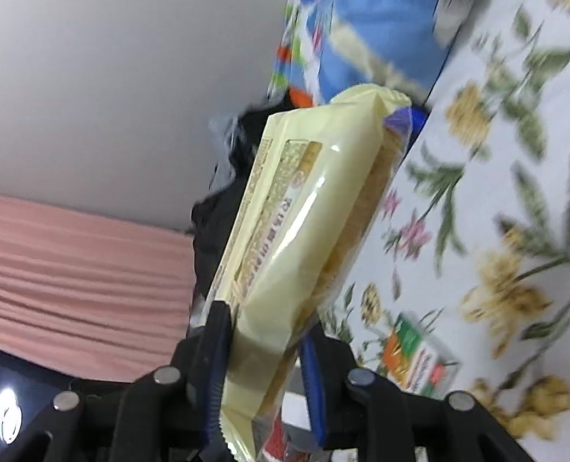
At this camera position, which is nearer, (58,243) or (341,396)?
(341,396)

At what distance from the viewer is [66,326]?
1.159 meters

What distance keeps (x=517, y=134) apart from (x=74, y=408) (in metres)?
0.425

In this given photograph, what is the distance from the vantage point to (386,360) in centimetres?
47.8

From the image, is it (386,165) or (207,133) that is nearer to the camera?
(386,165)

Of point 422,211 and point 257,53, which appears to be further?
point 257,53

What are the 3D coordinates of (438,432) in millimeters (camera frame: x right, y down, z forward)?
(39, 50, 66)

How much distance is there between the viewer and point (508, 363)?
0.266 meters

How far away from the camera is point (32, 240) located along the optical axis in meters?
1.381

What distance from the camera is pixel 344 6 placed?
0.440m

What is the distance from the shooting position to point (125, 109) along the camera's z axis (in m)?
1.189

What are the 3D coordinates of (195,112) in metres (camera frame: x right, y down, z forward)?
(-0.349, -0.465, 1.229)

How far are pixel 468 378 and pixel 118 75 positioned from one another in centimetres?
137.0

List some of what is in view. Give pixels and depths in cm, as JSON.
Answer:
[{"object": "pink curtain", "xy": [55, 264], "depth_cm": 133.6}, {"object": "longer yellow cracker packet", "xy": [306, 221], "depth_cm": 9.9}]

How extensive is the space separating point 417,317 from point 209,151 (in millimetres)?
1153

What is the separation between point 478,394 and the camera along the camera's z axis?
293mm

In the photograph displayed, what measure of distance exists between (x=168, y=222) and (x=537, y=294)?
168.7cm

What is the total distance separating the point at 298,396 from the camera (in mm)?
578
